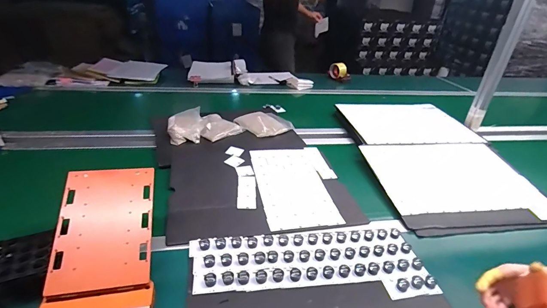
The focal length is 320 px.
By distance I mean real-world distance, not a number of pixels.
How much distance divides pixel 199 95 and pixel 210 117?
352mm

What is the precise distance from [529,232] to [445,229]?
0.715 ft

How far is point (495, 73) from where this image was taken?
3.767ft

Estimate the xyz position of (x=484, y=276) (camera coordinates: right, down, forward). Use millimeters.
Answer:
(353, 204, 526)

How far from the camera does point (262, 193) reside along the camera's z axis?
854 millimetres

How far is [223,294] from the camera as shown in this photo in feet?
1.92

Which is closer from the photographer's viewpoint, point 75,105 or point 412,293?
point 412,293

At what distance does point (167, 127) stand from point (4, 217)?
1.709ft

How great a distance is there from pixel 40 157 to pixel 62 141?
0.08 meters

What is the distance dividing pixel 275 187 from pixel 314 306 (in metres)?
0.36

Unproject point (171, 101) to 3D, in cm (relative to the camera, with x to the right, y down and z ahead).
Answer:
(-47.7, -24.6, 147.5)

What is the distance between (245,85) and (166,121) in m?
0.60

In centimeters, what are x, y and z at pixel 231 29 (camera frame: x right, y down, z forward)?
(-32.8, -97.8, 247.2)

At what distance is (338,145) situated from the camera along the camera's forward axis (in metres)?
1.11

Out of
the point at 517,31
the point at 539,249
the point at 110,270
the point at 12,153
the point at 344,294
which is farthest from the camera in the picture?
the point at 517,31

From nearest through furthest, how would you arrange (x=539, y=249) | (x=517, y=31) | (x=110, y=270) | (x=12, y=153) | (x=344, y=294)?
(x=110, y=270), (x=344, y=294), (x=539, y=249), (x=12, y=153), (x=517, y=31)

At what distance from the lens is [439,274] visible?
26.48 inches

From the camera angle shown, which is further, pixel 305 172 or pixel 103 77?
pixel 103 77

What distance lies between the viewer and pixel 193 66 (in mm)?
1687

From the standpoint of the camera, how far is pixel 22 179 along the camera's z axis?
94.8 centimetres

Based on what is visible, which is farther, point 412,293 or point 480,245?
point 480,245

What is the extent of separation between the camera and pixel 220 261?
634 millimetres

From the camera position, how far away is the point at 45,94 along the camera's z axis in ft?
4.56
